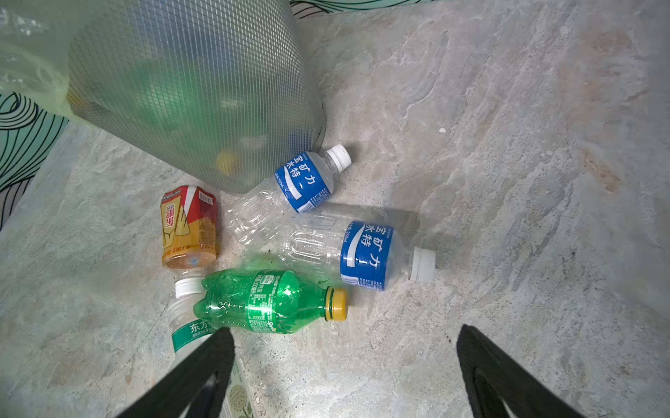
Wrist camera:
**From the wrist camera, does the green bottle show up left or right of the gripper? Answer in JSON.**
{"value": "left"}

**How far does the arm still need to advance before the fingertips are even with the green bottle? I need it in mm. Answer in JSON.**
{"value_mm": 106}

